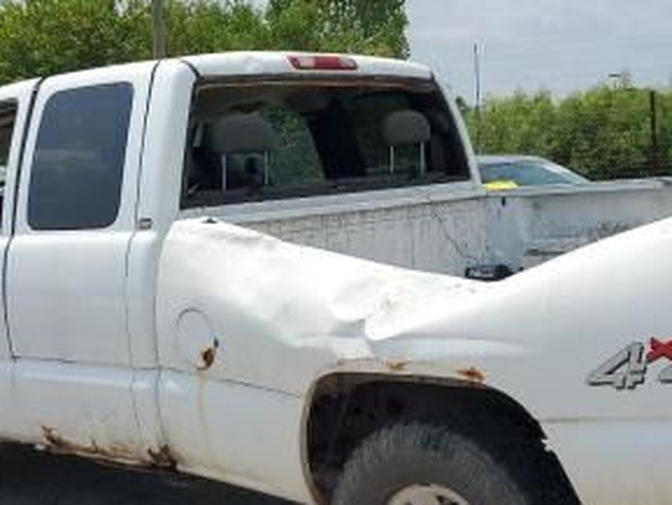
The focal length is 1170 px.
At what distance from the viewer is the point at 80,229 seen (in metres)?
4.37

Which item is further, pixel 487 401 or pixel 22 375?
pixel 22 375

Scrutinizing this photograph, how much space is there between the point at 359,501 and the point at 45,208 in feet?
6.10

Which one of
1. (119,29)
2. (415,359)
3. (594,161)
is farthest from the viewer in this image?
(119,29)

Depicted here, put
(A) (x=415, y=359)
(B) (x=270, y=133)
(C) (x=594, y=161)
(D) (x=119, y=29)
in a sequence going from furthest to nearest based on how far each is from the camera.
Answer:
(D) (x=119, y=29), (C) (x=594, y=161), (B) (x=270, y=133), (A) (x=415, y=359)

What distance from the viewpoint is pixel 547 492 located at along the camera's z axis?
3087 mm

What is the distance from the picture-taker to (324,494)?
3684 mm

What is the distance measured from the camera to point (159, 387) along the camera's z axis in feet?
13.2

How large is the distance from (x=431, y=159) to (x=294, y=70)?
93 cm

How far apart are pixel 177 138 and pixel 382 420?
4.19 feet

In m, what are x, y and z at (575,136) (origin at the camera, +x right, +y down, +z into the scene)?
(4.94, -2.38, 24.19)

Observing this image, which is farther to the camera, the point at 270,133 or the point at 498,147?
the point at 498,147

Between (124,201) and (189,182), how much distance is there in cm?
24

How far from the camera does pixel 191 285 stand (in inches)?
153

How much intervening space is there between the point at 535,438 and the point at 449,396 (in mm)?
284

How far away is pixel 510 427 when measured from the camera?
320cm

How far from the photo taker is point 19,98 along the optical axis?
491cm

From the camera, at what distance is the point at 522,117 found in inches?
1010

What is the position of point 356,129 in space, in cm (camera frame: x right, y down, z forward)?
(10, -53, 520)

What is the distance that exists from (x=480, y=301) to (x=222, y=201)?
1.48 meters

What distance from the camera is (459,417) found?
3.24 metres

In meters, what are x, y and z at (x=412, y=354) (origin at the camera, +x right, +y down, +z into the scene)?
(0.21, 0.28, 3.22)

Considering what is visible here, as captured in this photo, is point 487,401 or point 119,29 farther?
point 119,29
